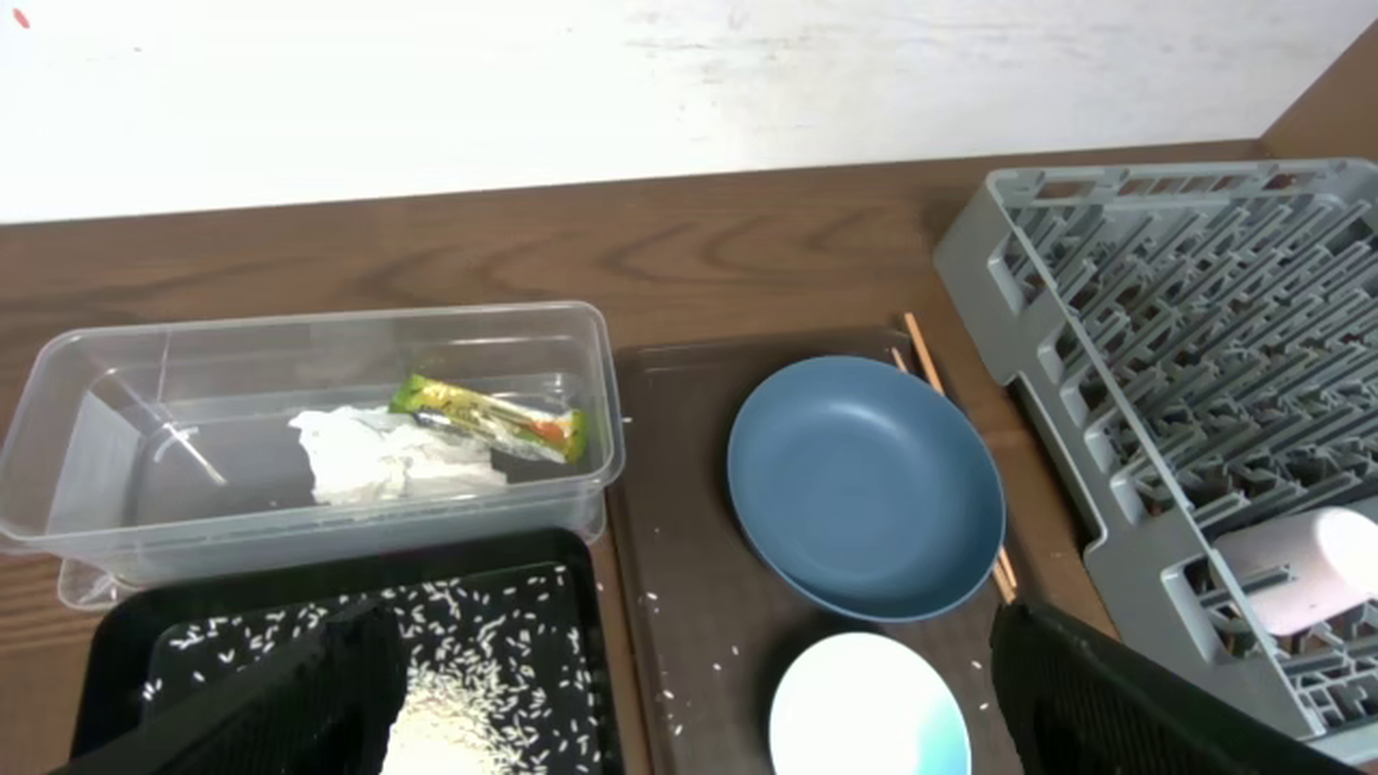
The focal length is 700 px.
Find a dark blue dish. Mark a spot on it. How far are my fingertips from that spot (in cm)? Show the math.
Where the fingertips would meet: pixel (687, 636), depth: about 9.5 cm
Dark blue dish: pixel (864, 481), depth: about 53.7 cm
Ahead = object depth - fingertip depth = 53.7 - 9.5 = 44.2 cm
Right of the fingertips: about 13.1 cm
Down from the fingertips: about 3.7 cm
Total distance = sqrt(ahead^2 + right^2 + down^2) = sqrt(44.2^2 + 13.1^2 + 3.7^2) = 46.2 cm
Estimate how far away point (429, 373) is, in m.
0.498
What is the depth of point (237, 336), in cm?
42.6
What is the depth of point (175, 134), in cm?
52.1
